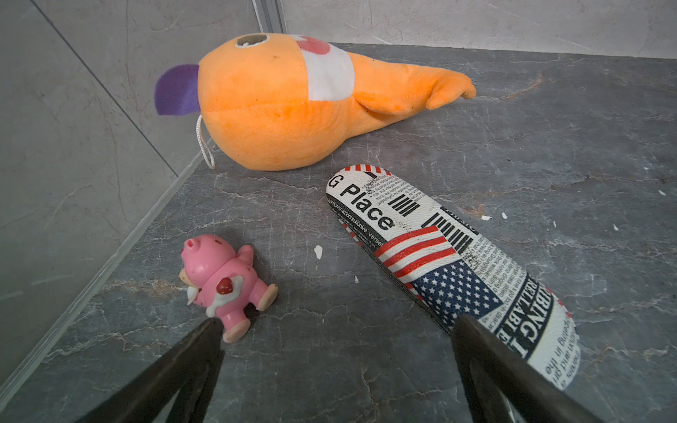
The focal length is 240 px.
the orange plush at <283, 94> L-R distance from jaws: 0.034 m left
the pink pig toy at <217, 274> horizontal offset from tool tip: 0.070 m left
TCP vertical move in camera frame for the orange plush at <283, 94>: up
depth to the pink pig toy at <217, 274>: 0.138 m
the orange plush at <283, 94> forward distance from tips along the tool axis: 0.100 m
